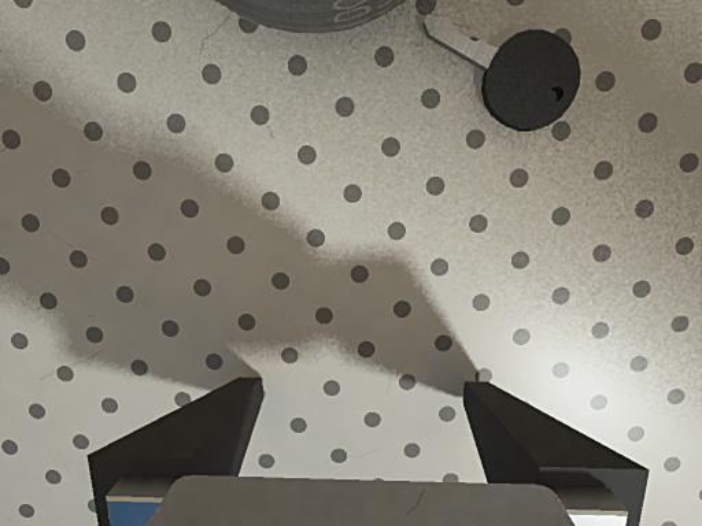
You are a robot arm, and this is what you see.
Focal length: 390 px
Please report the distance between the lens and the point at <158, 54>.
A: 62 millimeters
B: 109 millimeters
B
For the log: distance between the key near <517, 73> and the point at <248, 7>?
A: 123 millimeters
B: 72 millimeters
B
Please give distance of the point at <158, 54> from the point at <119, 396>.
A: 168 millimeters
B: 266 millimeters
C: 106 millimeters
C
